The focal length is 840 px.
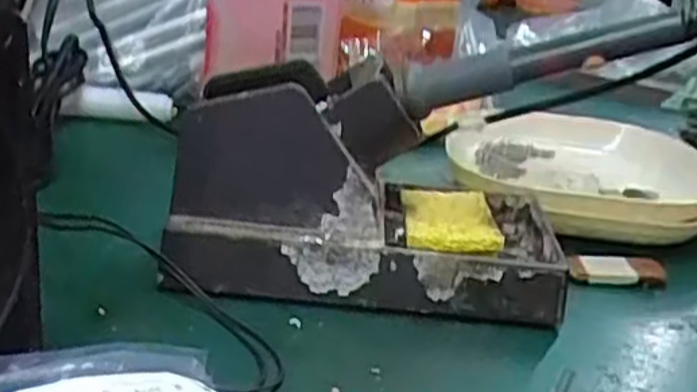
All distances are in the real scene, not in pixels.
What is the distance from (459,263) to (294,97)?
3.49 inches

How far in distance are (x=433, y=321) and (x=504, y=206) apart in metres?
0.085

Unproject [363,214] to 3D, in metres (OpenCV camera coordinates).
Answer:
(0.006, 0.007, 0.325)

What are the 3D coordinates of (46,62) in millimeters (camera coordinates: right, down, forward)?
(-174, -77, 485)

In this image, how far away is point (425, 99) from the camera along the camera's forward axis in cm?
33.2

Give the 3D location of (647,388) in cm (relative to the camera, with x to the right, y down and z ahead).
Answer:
(10.7, 6.9, 29.9)

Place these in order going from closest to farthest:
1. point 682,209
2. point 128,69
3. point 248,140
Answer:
1. point 248,140
2. point 682,209
3. point 128,69

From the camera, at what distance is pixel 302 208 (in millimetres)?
325

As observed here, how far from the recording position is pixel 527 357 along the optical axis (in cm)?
31.5

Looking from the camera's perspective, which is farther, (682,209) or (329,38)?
(329,38)

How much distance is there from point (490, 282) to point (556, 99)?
158mm

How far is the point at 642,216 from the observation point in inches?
15.35

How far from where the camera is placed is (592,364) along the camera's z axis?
0.307m

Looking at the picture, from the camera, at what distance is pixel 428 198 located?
1.211ft

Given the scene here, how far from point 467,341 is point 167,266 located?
119 millimetres

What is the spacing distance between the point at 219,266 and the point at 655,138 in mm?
298

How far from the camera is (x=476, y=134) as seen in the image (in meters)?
0.468

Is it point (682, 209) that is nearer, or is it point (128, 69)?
point (682, 209)

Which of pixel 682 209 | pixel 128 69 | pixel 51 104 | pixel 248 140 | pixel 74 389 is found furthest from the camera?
pixel 128 69

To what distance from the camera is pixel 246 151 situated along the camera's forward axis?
31.9 cm

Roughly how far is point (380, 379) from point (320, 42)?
0.786 ft

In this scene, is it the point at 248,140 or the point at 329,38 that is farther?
the point at 329,38

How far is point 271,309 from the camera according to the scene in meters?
0.320
